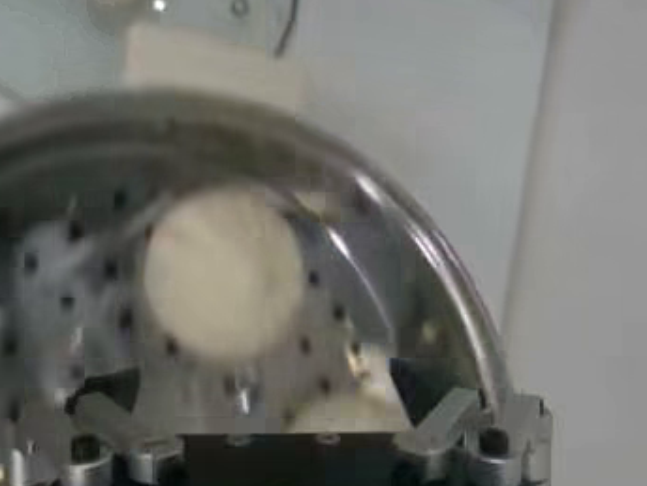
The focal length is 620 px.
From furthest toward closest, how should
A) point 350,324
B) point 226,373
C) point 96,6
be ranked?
point 96,6, point 350,324, point 226,373

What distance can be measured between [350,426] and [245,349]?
65 millimetres

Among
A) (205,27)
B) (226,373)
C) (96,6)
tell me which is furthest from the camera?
(205,27)

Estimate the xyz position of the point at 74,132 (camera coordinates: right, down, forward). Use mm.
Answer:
(-91, -40, 216)

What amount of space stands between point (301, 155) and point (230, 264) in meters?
0.054

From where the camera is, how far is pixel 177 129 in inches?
9.54

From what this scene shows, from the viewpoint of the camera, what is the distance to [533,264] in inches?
22.22

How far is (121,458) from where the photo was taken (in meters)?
0.150

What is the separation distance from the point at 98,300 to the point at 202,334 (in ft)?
0.171

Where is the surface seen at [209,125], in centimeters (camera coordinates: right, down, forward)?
(-4.4, -4.5, 23.3)

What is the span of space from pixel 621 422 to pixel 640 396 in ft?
0.075

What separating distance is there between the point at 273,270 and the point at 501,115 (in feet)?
1.266

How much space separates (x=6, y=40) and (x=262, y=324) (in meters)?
0.287

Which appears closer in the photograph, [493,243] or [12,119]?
[12,119]

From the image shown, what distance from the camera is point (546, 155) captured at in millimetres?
587

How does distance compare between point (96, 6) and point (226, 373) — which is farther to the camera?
point (96, 6)

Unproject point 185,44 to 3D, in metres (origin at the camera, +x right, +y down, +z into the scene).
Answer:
(-0.057, -0.081, 0.246)

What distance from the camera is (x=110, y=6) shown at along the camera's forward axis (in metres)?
0.428

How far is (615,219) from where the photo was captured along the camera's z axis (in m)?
0.510

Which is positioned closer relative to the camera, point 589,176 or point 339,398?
point 339,398

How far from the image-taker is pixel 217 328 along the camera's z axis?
0.857 feet

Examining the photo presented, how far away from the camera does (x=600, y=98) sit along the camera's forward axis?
557 mm

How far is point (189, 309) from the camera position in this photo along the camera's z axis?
0.852 feet
